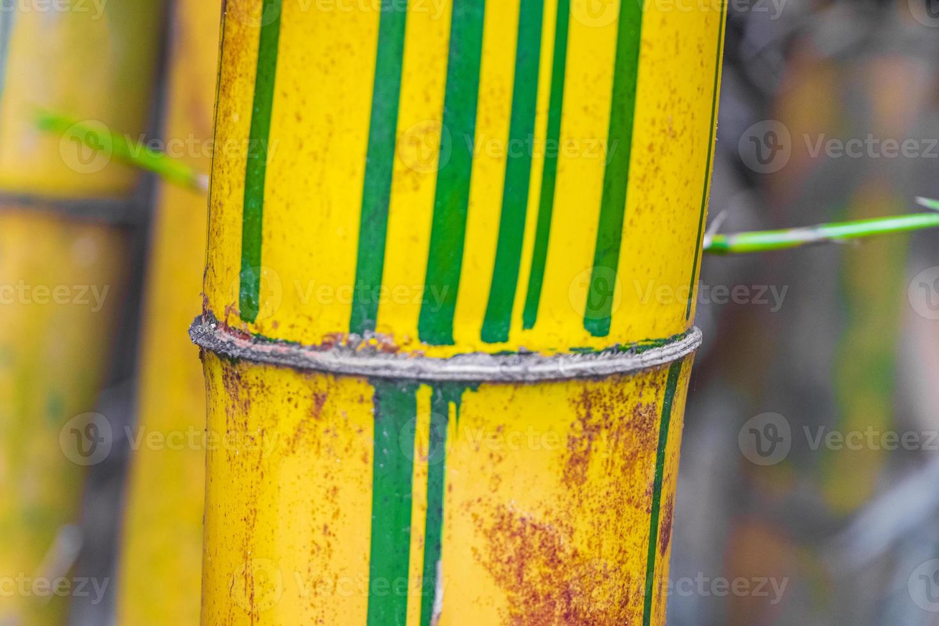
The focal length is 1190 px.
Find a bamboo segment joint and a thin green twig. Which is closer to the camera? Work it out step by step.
Bamboo segment joint: pixel (437, 365), depth ≈ 19.0 cm
Thin green twig: pixel (122, 149), depth ≈ 25.4 cm
Depths: 19.0 < 25.4
Closer to the camera: bamboo segment joint
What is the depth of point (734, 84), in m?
0.310
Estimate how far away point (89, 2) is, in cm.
28.9
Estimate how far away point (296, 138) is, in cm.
19.2
